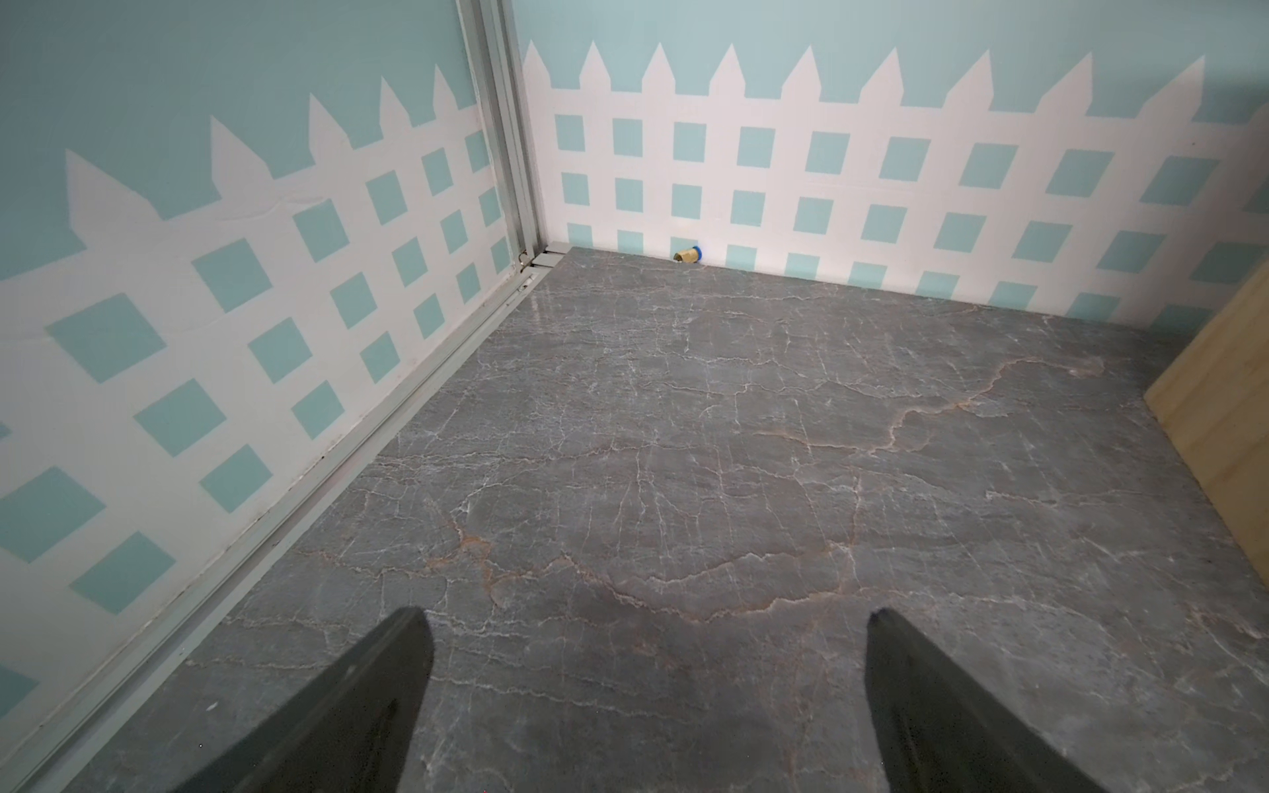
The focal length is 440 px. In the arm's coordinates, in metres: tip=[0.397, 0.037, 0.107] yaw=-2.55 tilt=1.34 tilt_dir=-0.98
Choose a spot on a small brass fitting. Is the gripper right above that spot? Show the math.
Small brass fitting: at (686, 255)
Going straight down, the gripper lands at: (641, 767)
Gap right in the picture ~ 0.050 m
Gap up in the picture ~ 0.382 m
Picture right, in the arm's axes = (cos(yaw), sin(yaw)) = (cos(-2.55), sin(-2.55)) = (-0.830, -0.558)
Picture up, in the arm's axes = (-sin(yaw), cos(yaw)) = (0.558, -0.830)
Move = gap right * picture right + gap up * picture up = 0.050 * (-0.830, -0.558) + 0.382 * (0.558, -0.830) = (0.172, -0.345) m
Target = tip + move = (0.397, 0.037) + (0.172, -0.345) = (0.569, -0.308) m
Distance to move = sqrt(0.172**2 + (-0.345)**2) = 0.385 m
Lined up (within 0.02 m)? 0.385 >= 0.02, so no
